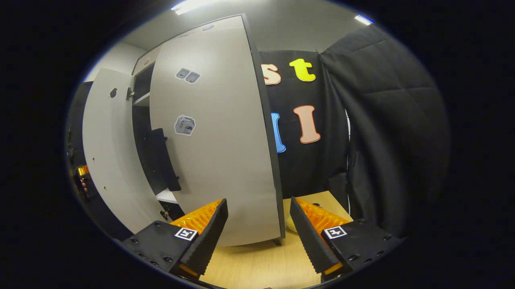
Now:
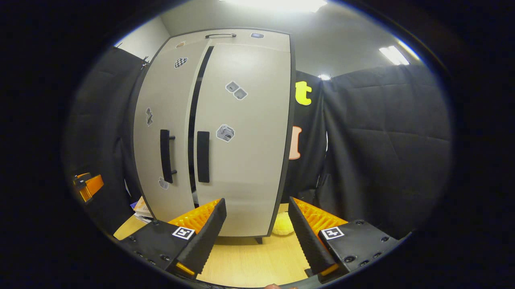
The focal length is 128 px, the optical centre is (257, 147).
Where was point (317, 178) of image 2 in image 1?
[346, 158]
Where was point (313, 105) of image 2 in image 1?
[319, 79]
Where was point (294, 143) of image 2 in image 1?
[308, 123]
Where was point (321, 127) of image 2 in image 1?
[335, 100]
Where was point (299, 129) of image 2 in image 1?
[311, 107]
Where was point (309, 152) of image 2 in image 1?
[330, 131]
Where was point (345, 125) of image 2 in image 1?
[359, 92]
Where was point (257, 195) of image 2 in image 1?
[250, 194]
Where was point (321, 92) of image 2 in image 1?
[323, 65]
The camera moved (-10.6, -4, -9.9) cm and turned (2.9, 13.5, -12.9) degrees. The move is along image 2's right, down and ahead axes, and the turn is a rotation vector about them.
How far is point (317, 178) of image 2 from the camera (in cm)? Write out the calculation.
In image 1: (346, 158)
Lens distortion: too large to triangulate
Depth by eye ≈ 107.7 cm
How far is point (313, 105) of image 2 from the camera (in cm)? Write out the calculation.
In image 1: (319, 79)
Lens distortion: too large to triangulate
Depth by eye ≈ 108.9 cm
